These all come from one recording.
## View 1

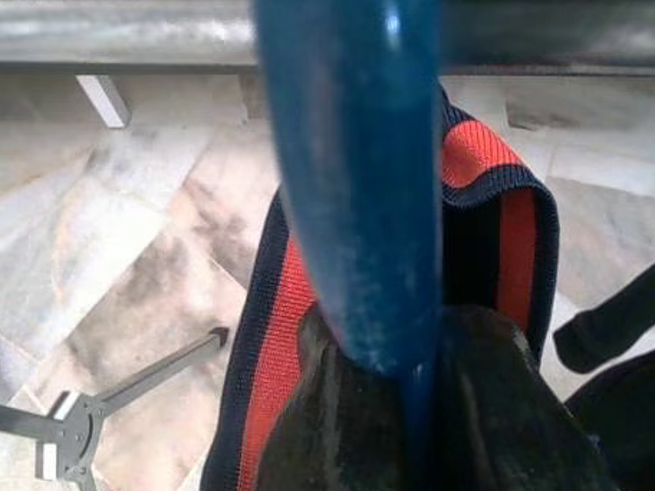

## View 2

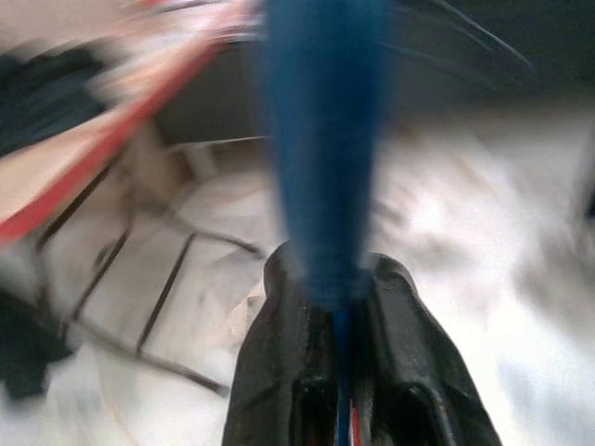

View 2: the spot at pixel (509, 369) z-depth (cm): 84
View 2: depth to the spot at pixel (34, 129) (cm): 45
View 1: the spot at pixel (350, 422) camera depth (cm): 6
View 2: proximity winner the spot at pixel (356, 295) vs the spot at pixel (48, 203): spot at pixel (356, 295)
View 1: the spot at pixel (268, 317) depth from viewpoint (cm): 11
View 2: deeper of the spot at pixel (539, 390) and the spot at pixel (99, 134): spot at pixel (539, 390)
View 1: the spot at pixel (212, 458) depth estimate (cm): 11
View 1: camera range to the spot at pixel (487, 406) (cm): 6
